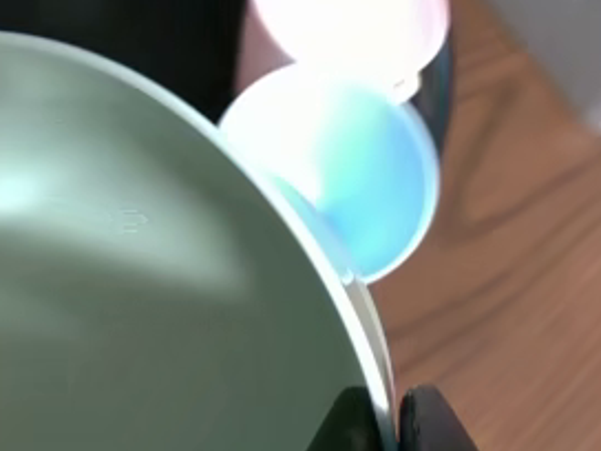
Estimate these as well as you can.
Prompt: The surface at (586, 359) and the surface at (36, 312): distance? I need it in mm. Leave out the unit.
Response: 280

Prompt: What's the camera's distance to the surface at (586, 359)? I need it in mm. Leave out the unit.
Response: 347

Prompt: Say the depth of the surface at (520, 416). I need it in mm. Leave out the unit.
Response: 328

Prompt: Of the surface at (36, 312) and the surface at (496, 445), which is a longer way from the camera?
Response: surface at (496, 445)

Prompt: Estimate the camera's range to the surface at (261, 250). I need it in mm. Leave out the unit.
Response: 131

